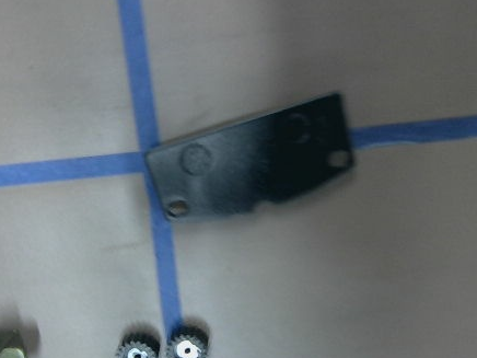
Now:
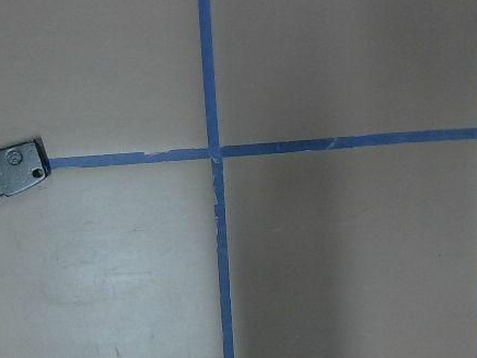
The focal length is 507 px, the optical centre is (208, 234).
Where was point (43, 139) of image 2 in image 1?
[346, 92]
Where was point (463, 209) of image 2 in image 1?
out of view
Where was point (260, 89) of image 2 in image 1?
out of view
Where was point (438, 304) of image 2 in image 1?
out of view
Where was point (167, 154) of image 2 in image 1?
out of view
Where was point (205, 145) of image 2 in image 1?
out of view
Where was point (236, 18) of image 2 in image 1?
out of view
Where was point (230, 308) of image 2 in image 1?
out of view
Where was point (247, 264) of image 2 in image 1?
out of view
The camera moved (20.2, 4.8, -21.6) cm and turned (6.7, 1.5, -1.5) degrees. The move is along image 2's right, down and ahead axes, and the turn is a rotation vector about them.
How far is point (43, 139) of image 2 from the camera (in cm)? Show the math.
Match in image 1: (346, 92)
Lens distortion: small
With the camera's turn undone = (346, 92) rotated by (-6.7, -1.5, 1.5) degrees = (331, 158)
Shift in x = 331 - 43 = 288 px
Pixels from centre = 331 - 208 = 123 px
Depth = (focal length * move right - pixels from centre * move ahead) / shift = (507 * 20.2 - 123 * (-21.6)) / 288 = (10241.4 - (-2656.8)) / 288 = 12898.2 / 288 = 44.8 cm
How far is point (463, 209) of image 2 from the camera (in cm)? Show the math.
Match in image 1: out of view, so can't triangulate
Estimated depth ≈ 45.8 cm
